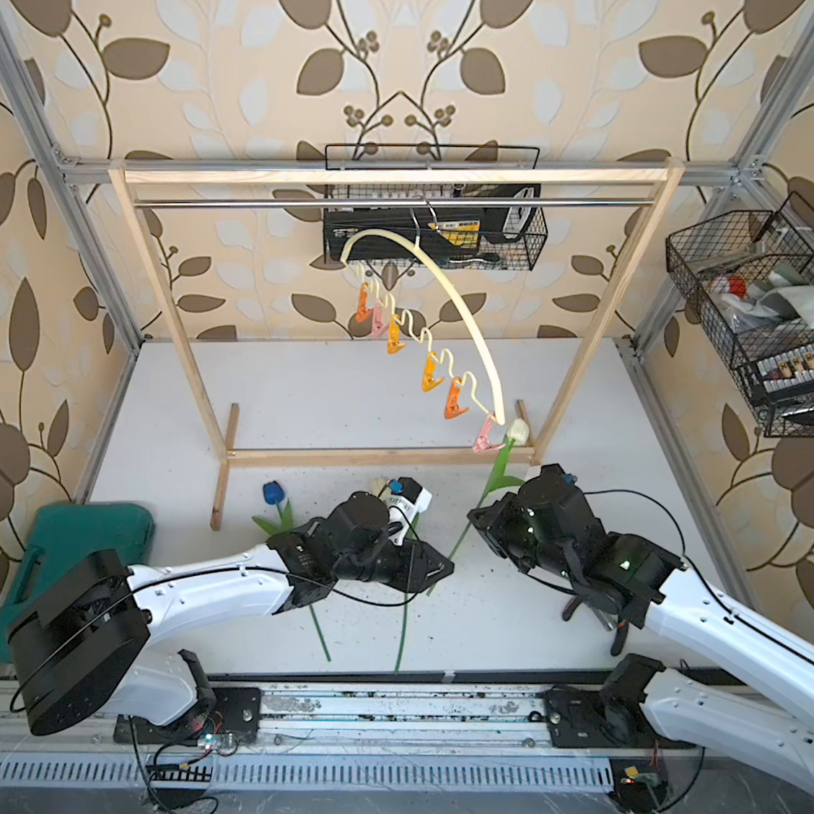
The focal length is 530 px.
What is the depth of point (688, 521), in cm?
95.7
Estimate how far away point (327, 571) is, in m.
0.64
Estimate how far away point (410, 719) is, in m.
0.77
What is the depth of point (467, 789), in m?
0.70
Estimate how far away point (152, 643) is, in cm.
45.9
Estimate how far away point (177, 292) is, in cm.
115.3
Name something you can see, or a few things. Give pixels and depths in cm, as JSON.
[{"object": "connector box in basket", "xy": [776, 372], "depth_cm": 70.9}, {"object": "metal base rail", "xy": [333, 716], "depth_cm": 76.7}]
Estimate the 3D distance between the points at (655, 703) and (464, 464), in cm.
48.3
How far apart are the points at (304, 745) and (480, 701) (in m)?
0.26
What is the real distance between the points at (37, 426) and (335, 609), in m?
0.59
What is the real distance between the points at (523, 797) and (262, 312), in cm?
97.7
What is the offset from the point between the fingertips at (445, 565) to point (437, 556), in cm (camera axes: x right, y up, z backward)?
-1.7, 2.3, 3.6
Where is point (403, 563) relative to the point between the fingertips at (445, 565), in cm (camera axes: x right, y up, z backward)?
-6.8, 2.7, 7.4
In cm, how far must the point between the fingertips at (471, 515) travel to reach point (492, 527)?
11.1
